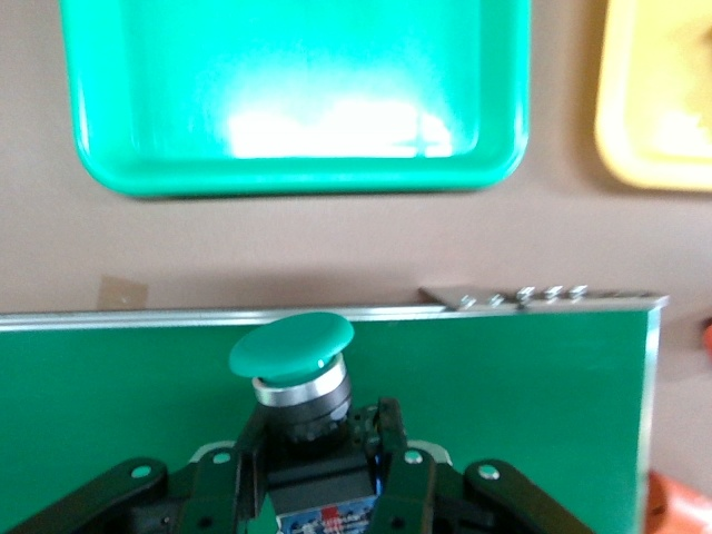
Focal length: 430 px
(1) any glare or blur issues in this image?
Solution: Strong glare on the trays, slightly soft focus
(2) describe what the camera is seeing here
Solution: A black gripper is gripping a green mushroom-style button over a metal-edged green surface, with a green tray and part of a yellow tray on a beige surface beyond it.
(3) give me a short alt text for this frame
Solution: A robot gripper holds a green-capped button above a green surface, with plastic trays nearby.
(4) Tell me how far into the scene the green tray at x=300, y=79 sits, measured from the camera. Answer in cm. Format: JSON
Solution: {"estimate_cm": 26}
